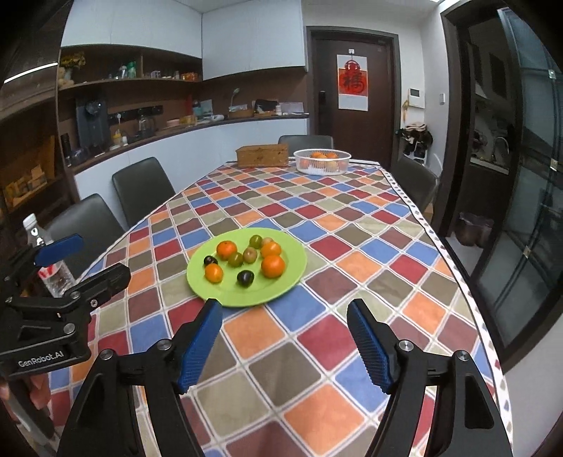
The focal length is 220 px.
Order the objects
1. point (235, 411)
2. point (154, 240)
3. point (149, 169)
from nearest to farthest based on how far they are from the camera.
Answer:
point (235, 411) → point (154, 240) → point (149, 169)

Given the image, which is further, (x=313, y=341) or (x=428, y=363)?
(x=313, y=341)

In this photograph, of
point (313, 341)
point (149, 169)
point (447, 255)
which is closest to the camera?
point (313, 341)

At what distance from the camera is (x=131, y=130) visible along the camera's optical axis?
124.2 centimetres

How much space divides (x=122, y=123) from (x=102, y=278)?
5.928ft

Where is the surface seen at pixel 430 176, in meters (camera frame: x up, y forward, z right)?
(0.216, 0.574, 0.477)

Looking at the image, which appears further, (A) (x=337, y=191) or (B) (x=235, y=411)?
(A) (x=337, y=191)

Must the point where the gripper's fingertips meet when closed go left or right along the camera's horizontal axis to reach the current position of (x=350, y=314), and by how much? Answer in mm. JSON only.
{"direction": "right", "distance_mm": 36}

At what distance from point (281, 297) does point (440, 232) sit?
2.085 m

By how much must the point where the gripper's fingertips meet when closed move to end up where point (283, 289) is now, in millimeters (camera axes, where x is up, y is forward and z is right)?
(-34, 195, -4)

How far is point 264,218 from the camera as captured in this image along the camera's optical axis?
55.6cm

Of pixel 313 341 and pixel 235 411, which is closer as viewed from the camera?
pixel 235 411

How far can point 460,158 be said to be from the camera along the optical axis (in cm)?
130.3

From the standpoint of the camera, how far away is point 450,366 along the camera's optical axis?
61 mm

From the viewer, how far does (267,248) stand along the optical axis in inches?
15.59

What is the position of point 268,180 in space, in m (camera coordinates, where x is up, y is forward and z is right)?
(0.244, 0.832, -0.066)

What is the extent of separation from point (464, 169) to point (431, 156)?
40.0 cm

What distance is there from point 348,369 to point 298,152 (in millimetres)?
943

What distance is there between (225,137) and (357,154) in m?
1.474

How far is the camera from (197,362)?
80 mm

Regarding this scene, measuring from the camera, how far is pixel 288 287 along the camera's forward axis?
32.4 centimetres

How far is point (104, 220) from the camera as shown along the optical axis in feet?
2.344

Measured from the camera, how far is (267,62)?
4.768 feet

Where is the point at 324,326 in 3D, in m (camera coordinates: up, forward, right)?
(-0.118, 0.286, 0.056)

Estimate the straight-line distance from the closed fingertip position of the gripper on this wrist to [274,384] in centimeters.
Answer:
15.8

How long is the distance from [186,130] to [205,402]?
178.5 centimetres

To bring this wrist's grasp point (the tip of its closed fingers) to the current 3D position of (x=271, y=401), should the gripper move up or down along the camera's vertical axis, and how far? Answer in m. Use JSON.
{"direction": "down", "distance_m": 0.144}
